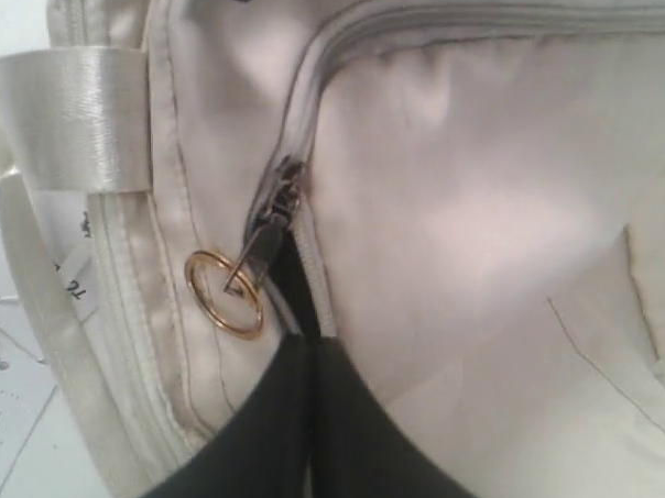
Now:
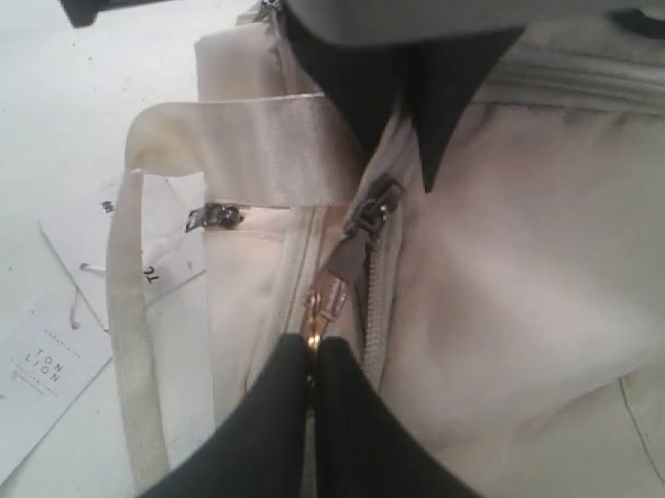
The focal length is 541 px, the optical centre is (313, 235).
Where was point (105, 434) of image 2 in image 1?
[69, 466]
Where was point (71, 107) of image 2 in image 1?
out of view
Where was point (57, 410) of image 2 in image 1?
[8, 458]
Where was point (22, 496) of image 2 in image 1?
out of view
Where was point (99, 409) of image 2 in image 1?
[56, 443]
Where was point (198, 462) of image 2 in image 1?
on the gripper
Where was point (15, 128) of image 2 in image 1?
out of view
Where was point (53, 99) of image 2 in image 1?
out of view
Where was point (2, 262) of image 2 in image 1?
out of view
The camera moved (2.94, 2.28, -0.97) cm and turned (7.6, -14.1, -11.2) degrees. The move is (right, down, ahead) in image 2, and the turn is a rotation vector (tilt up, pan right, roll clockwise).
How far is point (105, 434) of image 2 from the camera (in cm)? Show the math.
Match in image 1: (69, 466)
Lens distortion: small
Corrected for the turn = (69, 466) rotated by (-7.6, 14.1, 11.2) degrees = (161, 492)
Disparity in y = 492 - 434 = 58 px
Pixels from centre = 492 - 235 = 257 px
Depth = (focal length · move down - pixels from centre · move ahead) / disparity = (541 · 2.28 - 257 · (-0.97)) / 58 = (1233.48 - (-249.29)) / 58 = 1482.77 / 58 = 25.6 cm
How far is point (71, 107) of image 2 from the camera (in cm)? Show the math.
Match in image 1: out of view, so can't triangulate
Depth by eye ≈ 26.8 cm
